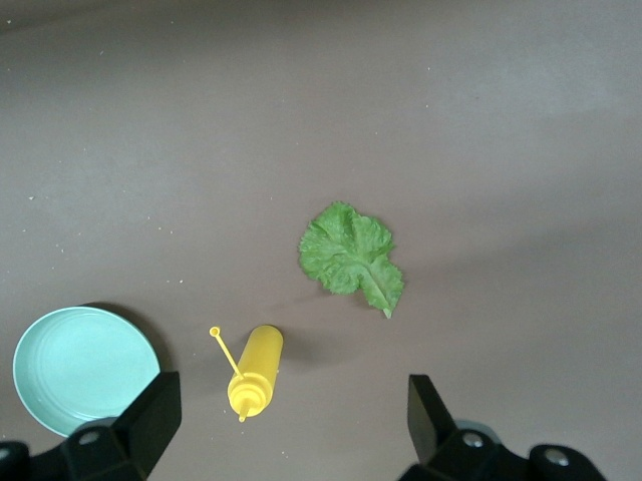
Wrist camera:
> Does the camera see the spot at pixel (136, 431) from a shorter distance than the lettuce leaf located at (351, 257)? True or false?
True.
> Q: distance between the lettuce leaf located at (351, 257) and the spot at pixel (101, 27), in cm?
42.6 centimetres.
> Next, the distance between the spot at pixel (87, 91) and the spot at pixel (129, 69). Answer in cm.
6.2 centimetres.
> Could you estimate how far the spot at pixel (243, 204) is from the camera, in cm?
51.4 centimetres.
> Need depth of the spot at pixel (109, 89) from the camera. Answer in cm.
48.9 centimetres.
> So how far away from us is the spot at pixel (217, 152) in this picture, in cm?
50.3 centimetres.
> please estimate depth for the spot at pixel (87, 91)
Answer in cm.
48.9 centimetres.
